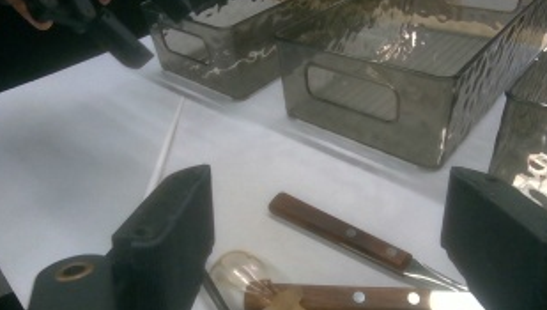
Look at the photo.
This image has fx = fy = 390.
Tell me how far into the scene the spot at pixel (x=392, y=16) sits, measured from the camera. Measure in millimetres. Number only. 447
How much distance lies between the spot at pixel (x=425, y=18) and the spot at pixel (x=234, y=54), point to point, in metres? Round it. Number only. 0.26
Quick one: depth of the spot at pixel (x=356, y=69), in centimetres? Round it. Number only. 27
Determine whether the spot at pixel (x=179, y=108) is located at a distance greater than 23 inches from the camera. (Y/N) N
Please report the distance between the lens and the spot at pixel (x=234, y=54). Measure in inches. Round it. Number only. 14
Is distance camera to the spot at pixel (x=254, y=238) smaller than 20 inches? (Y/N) Y
